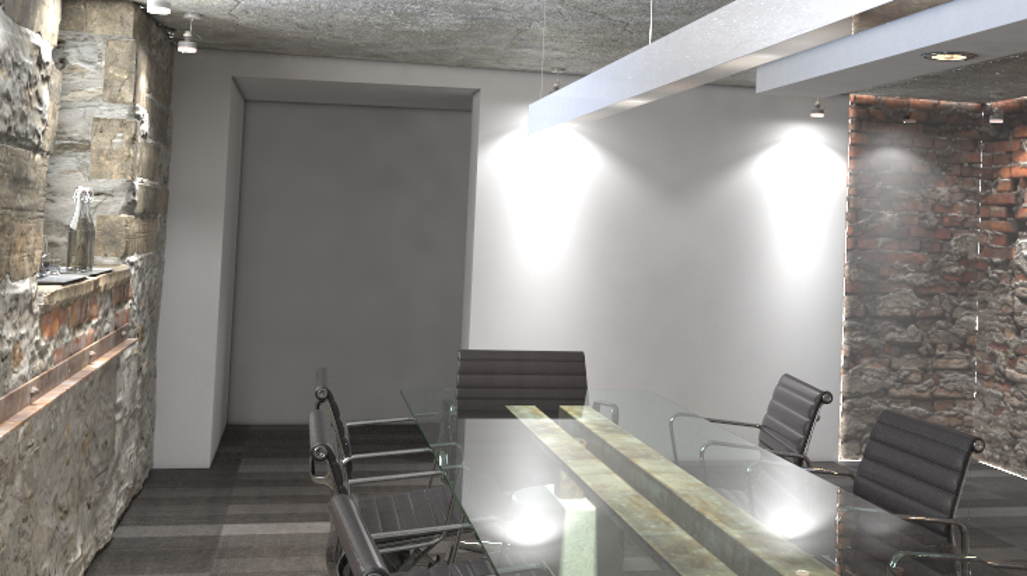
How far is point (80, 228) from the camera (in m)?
4.335
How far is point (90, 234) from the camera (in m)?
4.425
